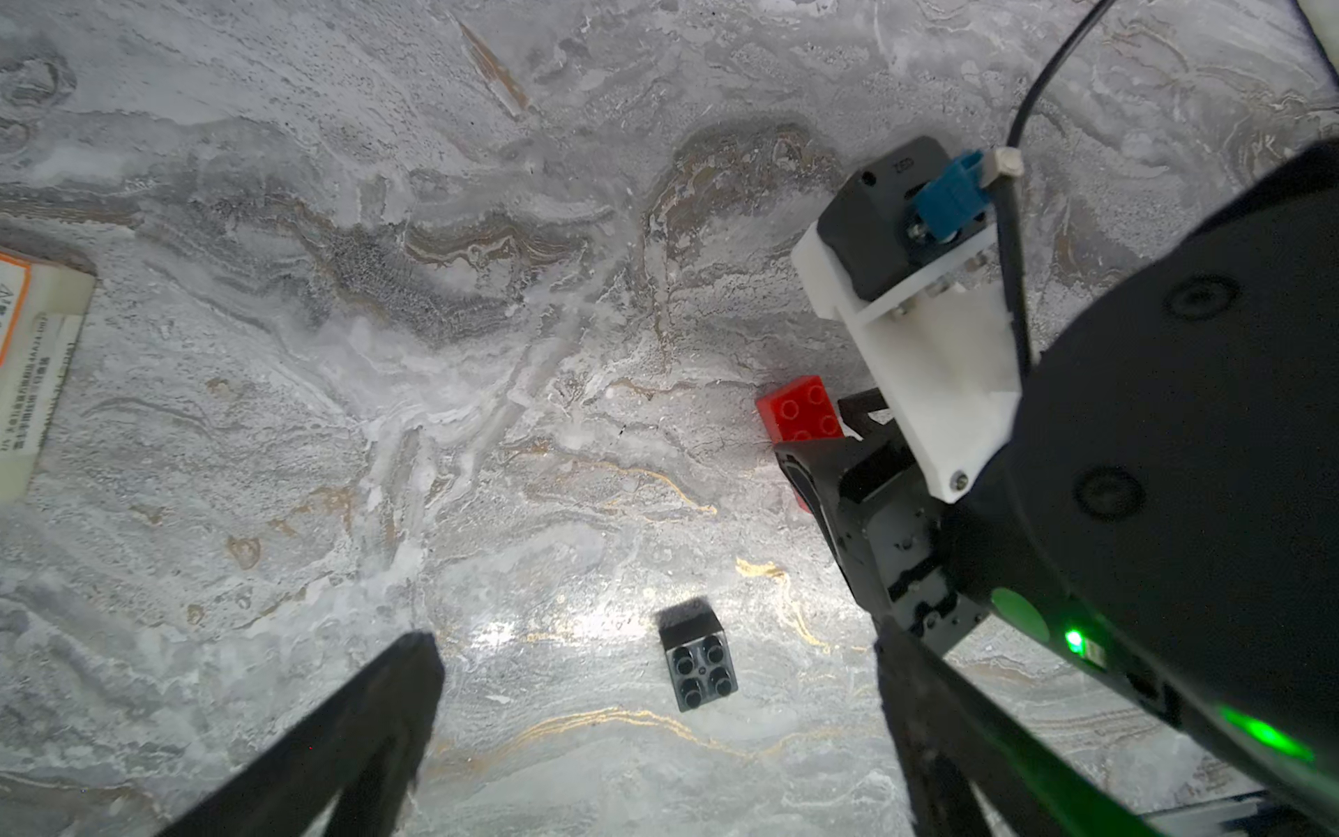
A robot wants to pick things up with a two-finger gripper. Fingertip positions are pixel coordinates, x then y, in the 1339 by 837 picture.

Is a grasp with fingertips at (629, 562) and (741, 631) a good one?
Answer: No

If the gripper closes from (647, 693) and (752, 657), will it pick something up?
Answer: Yes

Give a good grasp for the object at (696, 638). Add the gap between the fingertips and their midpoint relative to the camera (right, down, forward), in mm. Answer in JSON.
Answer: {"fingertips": [[647, 673], [743, 637]], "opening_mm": 54, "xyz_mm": [19, 127, 247]}

